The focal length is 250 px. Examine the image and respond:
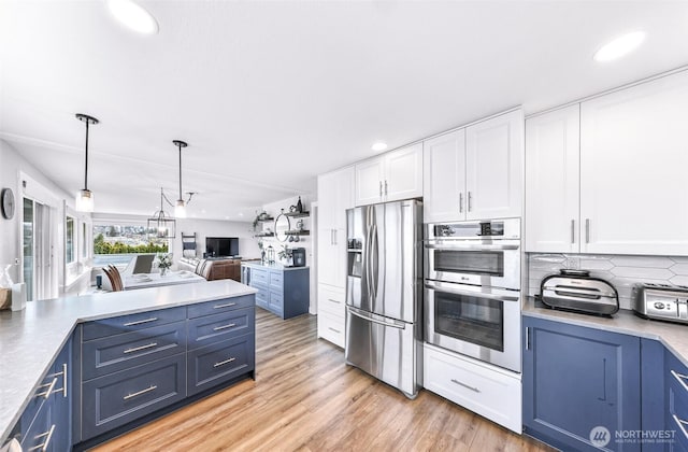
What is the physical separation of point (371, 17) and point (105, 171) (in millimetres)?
4112

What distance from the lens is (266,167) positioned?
322 centimetres

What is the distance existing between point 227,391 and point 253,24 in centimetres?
274

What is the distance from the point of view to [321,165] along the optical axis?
3072 mm

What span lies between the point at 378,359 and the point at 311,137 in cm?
222

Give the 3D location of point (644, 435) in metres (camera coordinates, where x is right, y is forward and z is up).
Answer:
(1.64, 1.35, -1.14)

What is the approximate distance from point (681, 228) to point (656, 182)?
294mm

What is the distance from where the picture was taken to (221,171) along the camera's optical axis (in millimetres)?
3412

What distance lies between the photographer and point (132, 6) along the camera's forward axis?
98 centimetres

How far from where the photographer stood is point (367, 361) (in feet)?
8.19

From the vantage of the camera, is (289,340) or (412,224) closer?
(412,224)

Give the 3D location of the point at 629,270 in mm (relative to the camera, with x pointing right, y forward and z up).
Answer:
(2023, 1745, -316)

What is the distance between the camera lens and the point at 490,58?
129 centimetres

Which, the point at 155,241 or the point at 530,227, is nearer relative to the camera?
the point at 530,227

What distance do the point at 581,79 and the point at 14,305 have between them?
3.96 metres

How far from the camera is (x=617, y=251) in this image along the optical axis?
158 cm

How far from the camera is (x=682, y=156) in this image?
56.6 inches

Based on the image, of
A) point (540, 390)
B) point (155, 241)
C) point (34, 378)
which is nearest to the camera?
point (34, 378)

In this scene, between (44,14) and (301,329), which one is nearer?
(44,14)

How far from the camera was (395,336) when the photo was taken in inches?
90.0

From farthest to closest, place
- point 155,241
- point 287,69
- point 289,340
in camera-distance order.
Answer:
point 155,241 > point 289,340 > point 287,69

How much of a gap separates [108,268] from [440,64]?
183 inches

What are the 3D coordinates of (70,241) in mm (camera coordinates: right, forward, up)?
(-6502, 5852, -370)
